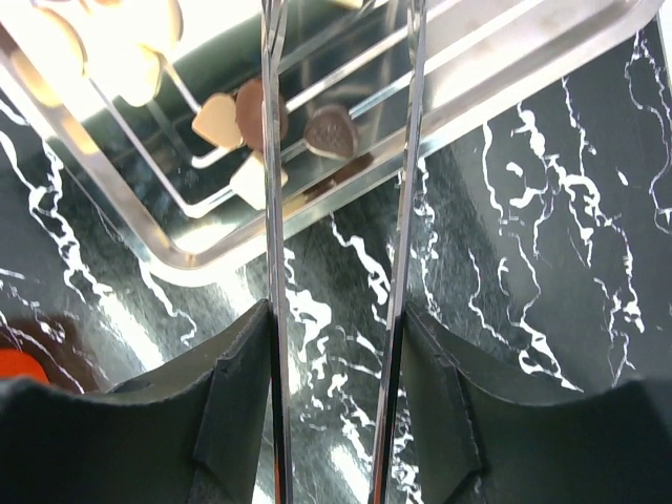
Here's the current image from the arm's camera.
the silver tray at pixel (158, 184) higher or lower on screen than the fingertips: higher
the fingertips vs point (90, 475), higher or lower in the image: higher
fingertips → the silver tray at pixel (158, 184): 172 mm
